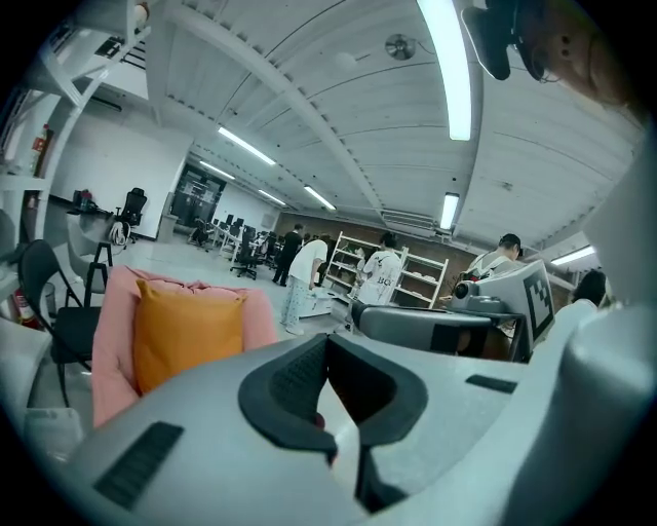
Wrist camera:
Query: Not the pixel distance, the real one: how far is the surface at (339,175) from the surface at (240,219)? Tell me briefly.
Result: From the surface at (339,175) to the surface at (240,219) it is 9.6 feet.
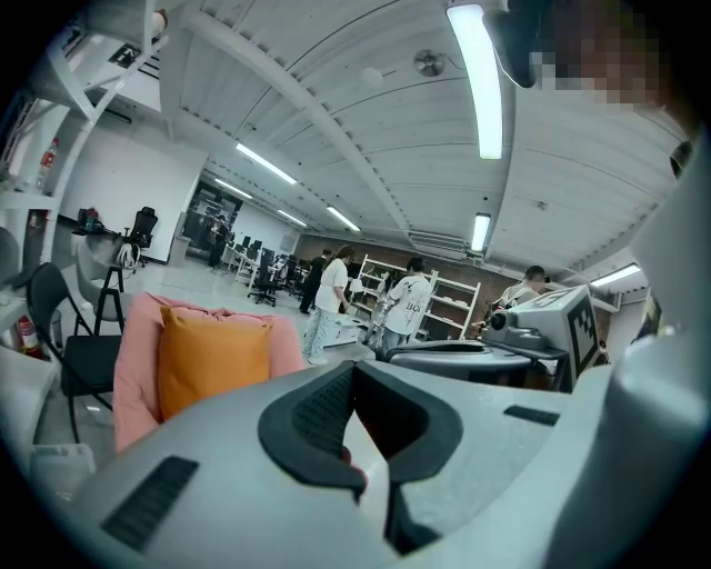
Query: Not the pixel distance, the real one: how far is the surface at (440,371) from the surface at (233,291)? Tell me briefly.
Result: From the surface at (440,371) to the surface at (233,291) it is 13.8 feet.
